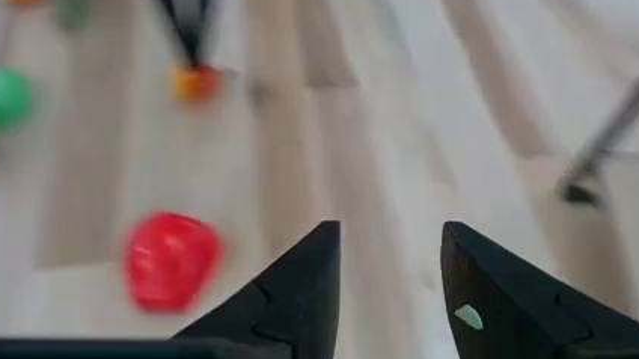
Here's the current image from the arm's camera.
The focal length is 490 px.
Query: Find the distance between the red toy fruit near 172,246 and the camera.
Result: 10.5 in
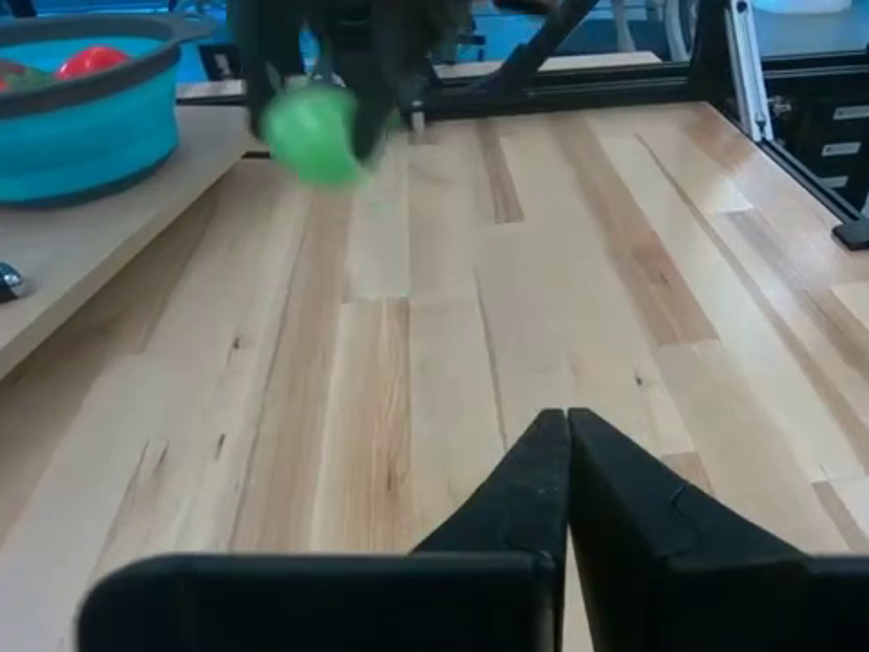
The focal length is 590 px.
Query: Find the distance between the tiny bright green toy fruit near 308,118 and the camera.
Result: 9.3 in
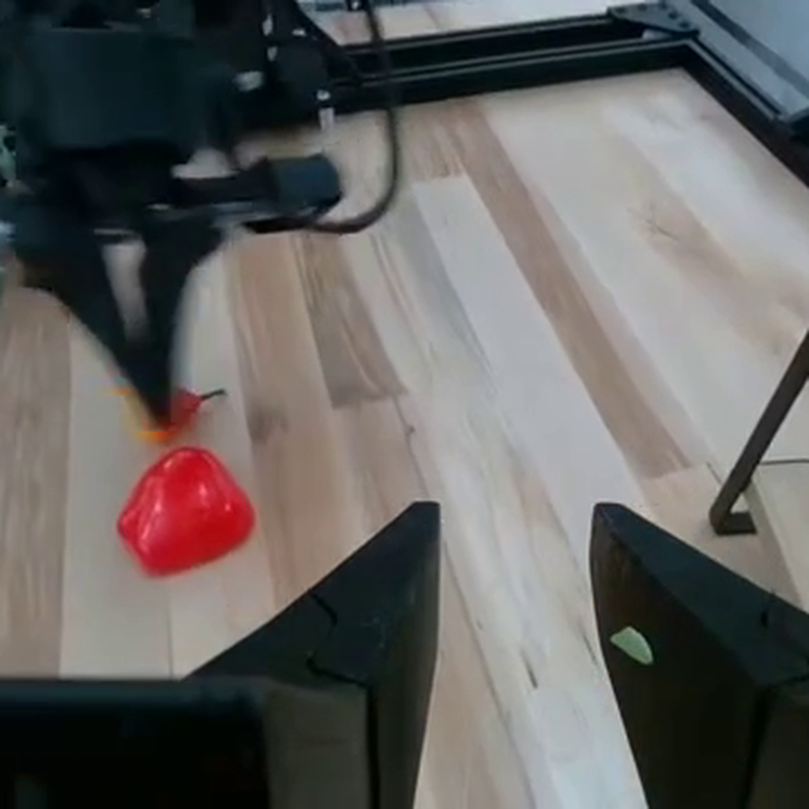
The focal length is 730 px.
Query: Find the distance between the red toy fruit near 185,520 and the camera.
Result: 12.2 in
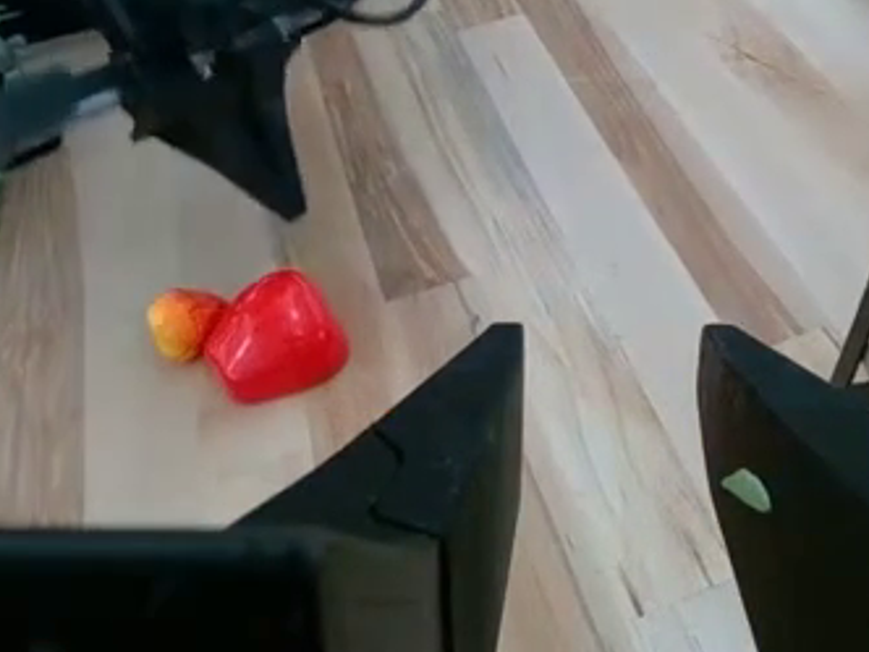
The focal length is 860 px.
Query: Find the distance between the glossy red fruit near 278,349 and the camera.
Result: 13.5 in
